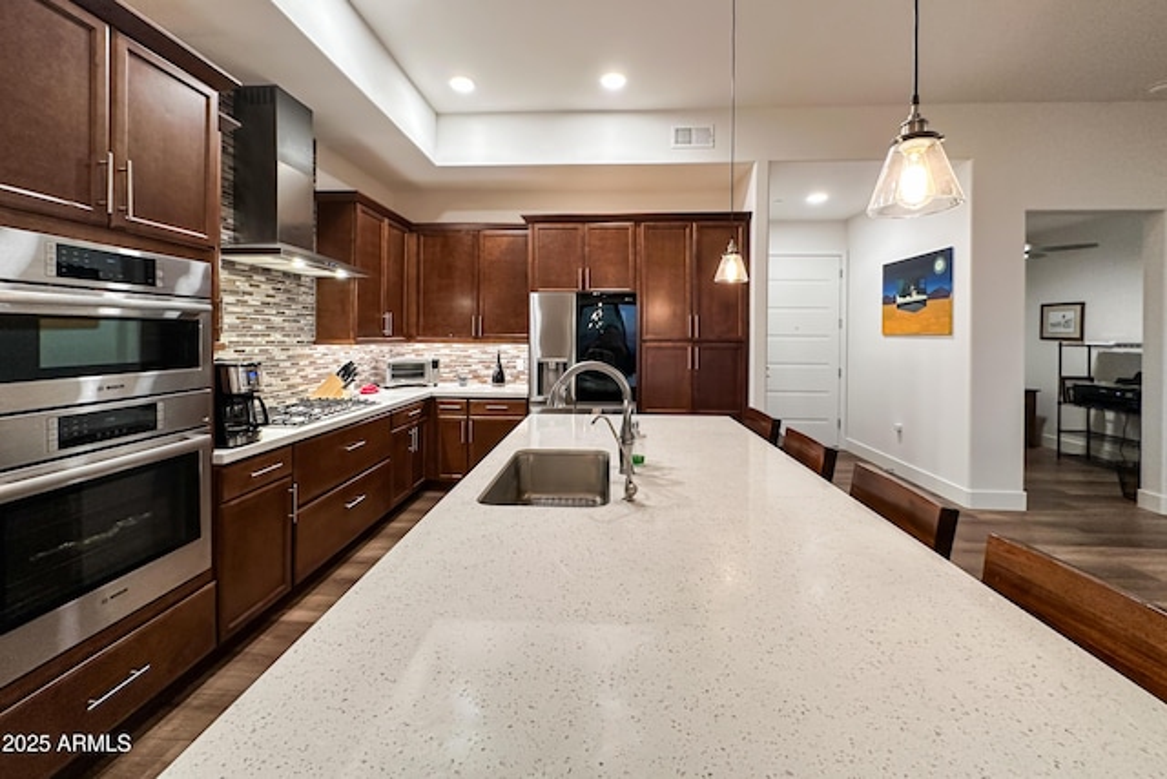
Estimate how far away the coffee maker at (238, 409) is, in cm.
214.8
